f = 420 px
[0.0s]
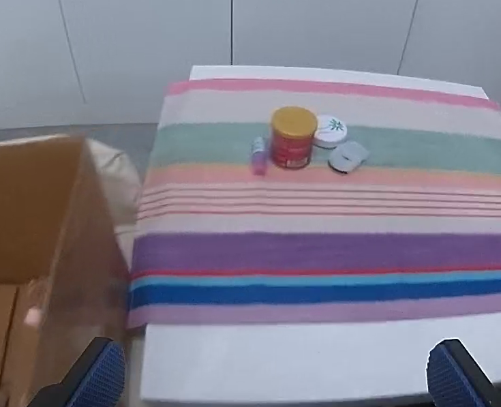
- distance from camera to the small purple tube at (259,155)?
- I'd estimate 52.0cm.
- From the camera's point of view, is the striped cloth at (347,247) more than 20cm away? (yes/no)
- yes
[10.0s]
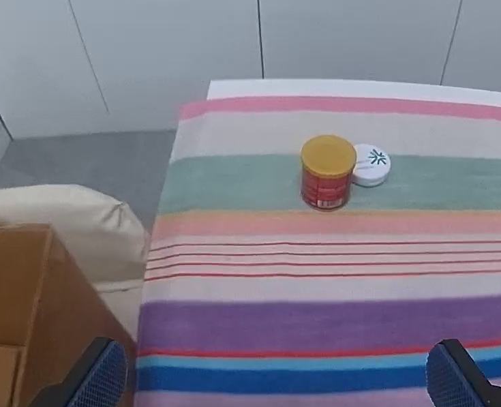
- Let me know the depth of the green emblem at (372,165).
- Its depth is about 45.5cm.
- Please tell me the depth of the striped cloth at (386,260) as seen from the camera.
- 39.7cm from the camera.
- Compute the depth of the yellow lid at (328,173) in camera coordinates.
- About 39.4cm.
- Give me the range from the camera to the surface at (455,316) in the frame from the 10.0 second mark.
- Looks like 35.3cm.
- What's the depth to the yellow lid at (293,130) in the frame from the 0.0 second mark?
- Its depth is about 48.5cm.
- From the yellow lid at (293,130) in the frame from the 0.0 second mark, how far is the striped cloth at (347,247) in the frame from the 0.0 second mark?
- Looks like 15.0cm.
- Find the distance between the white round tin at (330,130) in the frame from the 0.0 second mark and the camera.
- Looks like 55.3cm.
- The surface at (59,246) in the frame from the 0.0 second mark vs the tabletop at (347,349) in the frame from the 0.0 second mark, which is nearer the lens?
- The surface at (59,246) in the frame from the 0.0 second mark is nearer the lens.
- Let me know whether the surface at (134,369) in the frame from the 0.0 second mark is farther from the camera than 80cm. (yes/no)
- no
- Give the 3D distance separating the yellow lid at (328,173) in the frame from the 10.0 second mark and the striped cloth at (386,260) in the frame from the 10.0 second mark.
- My estimate is 10.5cm.
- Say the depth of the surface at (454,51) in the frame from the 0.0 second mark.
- The camera is 100.6cm from the surface at (454,51) in the frame from the 0.0 second mark.
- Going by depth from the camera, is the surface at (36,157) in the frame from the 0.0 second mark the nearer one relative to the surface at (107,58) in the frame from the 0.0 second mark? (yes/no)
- yes
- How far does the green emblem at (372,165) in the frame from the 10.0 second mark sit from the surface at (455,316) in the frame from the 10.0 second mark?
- That's roughly 19.0cm.
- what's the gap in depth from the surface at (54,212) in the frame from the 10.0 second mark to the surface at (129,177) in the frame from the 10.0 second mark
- Just about 72.4cm.
